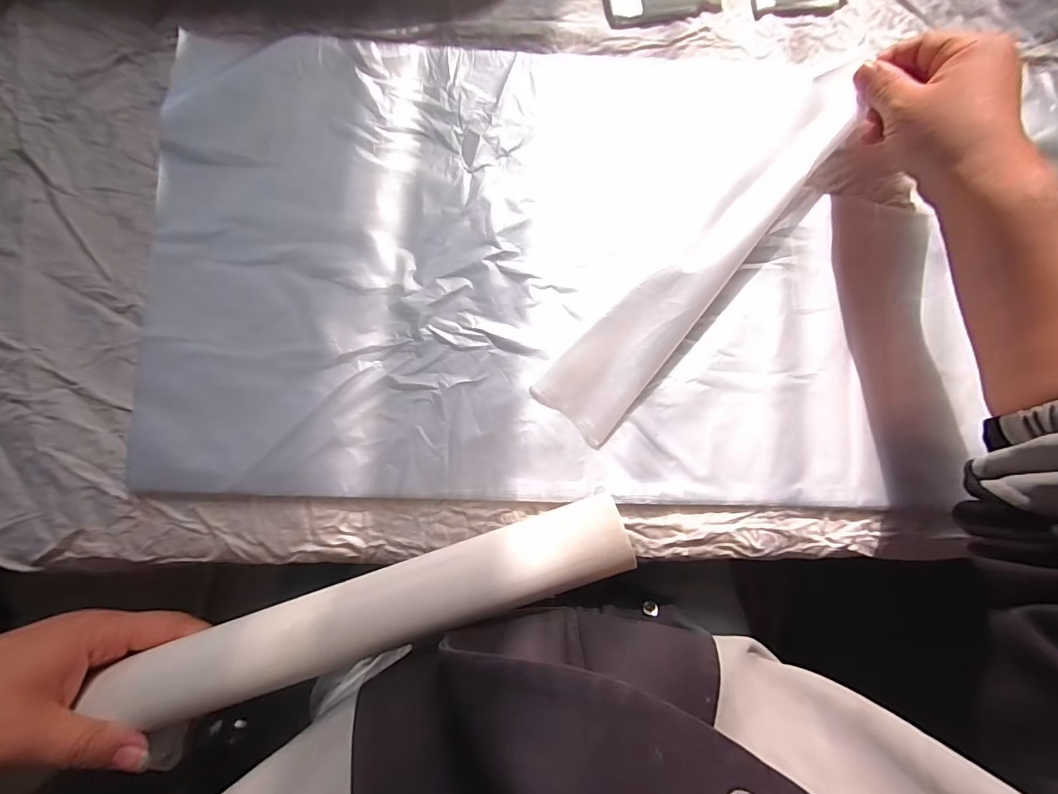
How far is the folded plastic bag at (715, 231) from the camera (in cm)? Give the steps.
Edges: (856, 65), (556, 409)
Actual size ≈ 29.7 cm
Size in pixels = √((856 - 556)² + (409 - 65)²) = 456 px
Focal length ≈ 450 px
Depth = focal length · actual size / size in pixels = 450 · 29.7 / 456 = 29.3 cm
